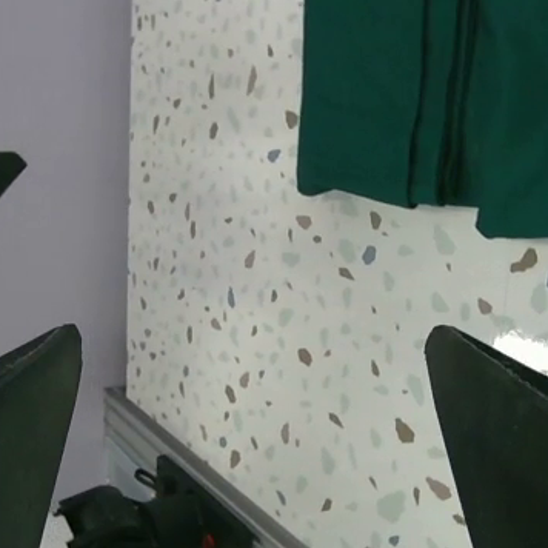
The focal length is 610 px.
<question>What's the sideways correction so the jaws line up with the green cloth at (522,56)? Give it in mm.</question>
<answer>For the green cloth at (522,56): 134 millimetres to the right.</answer>
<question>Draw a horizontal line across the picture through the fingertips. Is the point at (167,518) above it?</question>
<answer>No.</answer>
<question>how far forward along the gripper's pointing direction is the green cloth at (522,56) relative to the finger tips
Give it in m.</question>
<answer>About 0.193 metres.</answer>
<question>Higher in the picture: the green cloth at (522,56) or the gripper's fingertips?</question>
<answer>The green cloth at (522,56) is higher in the picture.</answer>
